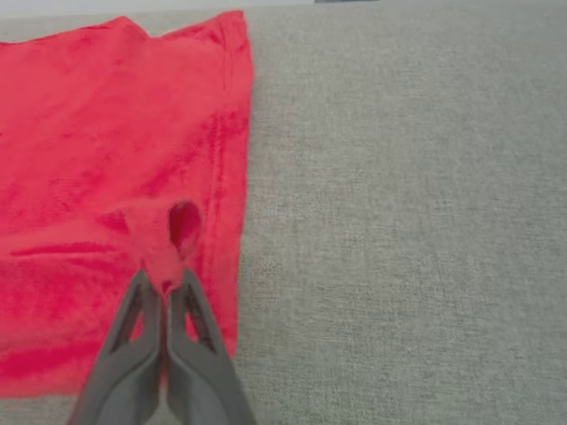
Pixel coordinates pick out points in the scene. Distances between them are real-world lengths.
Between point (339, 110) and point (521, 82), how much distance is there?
10.9 centimetres

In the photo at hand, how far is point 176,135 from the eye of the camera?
0.813 feet

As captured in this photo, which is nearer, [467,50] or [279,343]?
[279,343]

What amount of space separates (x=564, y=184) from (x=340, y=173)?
0.343 ft

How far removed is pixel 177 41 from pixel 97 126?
93 mm

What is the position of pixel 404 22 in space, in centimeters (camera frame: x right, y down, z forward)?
(8.0, -13.0, 34.3)

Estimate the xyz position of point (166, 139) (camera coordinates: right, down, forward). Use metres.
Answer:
(-0.062, -0.040, 0.247)

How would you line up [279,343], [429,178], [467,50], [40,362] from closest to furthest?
[40,362] → [279,343] → [429,178] → [467,50]

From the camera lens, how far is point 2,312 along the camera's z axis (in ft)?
0.48

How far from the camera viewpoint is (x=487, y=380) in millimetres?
199

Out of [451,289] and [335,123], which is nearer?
[451,289]

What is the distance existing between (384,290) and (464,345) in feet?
0.11

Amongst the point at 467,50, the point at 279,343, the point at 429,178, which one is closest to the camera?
the point at 279,343

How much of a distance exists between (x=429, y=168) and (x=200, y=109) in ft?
0.40

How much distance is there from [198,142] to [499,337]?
0.16 metres

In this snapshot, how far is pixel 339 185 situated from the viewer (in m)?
0.24

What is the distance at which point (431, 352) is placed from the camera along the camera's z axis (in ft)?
0.66

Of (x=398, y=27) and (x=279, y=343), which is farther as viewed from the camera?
(x=398, y=27)

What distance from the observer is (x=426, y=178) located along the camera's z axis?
25.3 centimetres

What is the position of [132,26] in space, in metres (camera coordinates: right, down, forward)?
(-0.099, -0.127, 0.301)

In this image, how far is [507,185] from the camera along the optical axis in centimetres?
25.6

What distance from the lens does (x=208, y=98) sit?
0.880 feet

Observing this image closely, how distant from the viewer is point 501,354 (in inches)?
8.10
